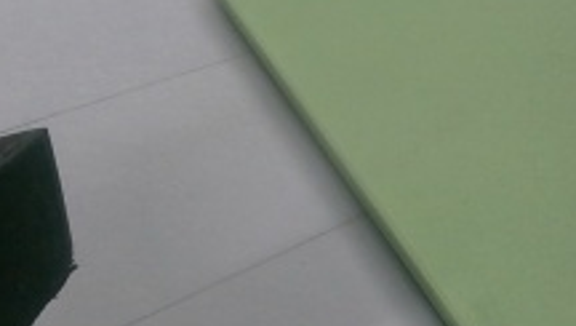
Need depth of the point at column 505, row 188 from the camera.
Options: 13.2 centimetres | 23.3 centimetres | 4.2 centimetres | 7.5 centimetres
23.3 centimetres
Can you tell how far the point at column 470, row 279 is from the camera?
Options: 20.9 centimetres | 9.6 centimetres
20.9 centimetres
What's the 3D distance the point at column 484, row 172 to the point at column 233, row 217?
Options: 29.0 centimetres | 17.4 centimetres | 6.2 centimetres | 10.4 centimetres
10.4 centimetres
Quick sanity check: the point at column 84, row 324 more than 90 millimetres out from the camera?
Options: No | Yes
Yes
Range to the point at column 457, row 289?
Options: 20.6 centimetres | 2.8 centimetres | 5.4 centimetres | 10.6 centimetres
20.6 centimetres
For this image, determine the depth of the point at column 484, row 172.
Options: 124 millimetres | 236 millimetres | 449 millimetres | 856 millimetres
236 millimetres
